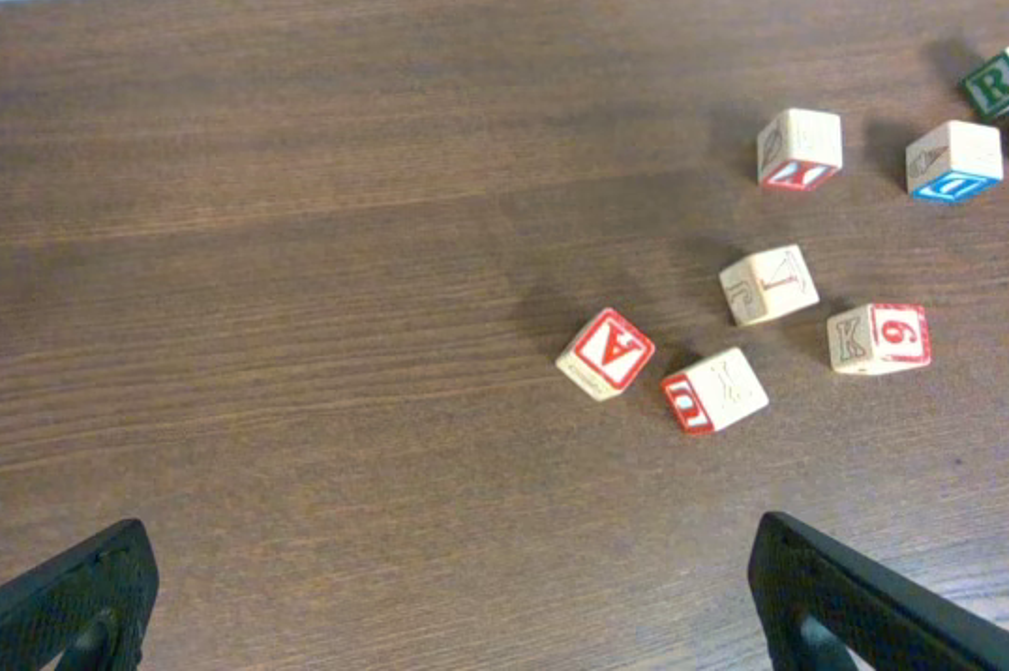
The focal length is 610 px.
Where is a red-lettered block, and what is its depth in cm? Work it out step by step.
Location: (608, 353)
Opposite edges: (580, 387), (632, 325)
Apparent size = sqrt((632 - 580)**2 + (387 - 325)**2) = 81 px
Physical size ~ 3.9 cm
Depth = focal length * physical size / apparent size = 610 * 3.9 / 81 = 29.4 cm
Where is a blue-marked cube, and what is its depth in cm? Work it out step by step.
Location: (953, 158)
Opposite edges: (954, 122), (954, 201)
Apparent size = 201 - 122 = 79 px
Physical size ~ 4.5 cm
Depth = focal length * physical size / apparent size = 610 * 4.5 / 79 = 34.7 cm
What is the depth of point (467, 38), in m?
0.350
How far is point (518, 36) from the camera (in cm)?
35.4
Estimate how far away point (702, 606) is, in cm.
28.8
